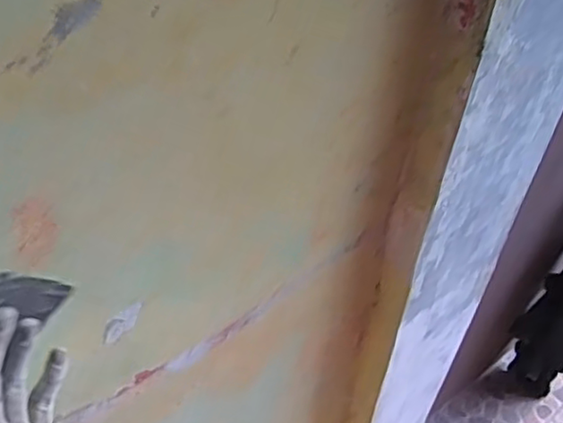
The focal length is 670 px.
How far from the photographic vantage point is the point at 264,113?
1.516 feet

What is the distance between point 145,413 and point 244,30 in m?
0.401

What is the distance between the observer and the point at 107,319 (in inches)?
19.89

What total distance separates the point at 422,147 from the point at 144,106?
0.302m

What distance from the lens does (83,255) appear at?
44.0 centimetres

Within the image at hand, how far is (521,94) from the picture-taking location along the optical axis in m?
0.618

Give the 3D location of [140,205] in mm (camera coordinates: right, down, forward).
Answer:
(-93, -4, 444)

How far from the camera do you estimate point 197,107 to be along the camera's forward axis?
417 mm

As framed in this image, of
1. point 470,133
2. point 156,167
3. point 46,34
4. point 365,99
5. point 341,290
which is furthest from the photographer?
point 341,290

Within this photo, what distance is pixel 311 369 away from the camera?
864 millimetres

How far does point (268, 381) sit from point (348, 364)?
0.169m

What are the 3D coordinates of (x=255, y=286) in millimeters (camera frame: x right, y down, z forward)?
(-24, 69, 616)

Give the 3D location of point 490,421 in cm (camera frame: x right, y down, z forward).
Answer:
(48.1, 48.4, 152.0)

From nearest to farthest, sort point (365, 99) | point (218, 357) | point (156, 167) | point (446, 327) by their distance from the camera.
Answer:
point (156, 167) < point (365, 99) < point (218, 357) < point (446, 327)

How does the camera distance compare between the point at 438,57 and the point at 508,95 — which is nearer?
the point at 438,57

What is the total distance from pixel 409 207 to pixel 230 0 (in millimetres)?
353

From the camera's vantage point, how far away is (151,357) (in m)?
0.582

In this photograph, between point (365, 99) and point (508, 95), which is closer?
point (365, 99)

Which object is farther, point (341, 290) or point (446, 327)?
point (446, 327)

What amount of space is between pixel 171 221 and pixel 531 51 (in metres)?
0.337

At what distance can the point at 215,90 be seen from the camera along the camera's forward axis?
41.6 cm

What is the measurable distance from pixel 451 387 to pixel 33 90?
1.392m

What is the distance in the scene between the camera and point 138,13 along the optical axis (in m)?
0.345
